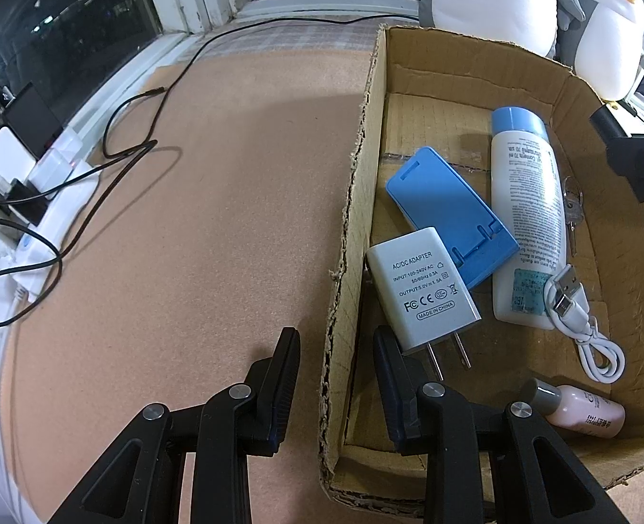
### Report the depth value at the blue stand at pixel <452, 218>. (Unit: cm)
Approximately 12.5 centimetres

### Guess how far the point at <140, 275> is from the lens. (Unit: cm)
Approximately 15.9 centimetres

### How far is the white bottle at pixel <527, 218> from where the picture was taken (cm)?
Approximately 11.8 centimetres

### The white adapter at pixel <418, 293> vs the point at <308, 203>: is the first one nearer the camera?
Yes

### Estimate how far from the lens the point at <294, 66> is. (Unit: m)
Approximately 0.239 metres

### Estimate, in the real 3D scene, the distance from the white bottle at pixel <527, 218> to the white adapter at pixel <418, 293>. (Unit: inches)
Approximately 2.8 inches

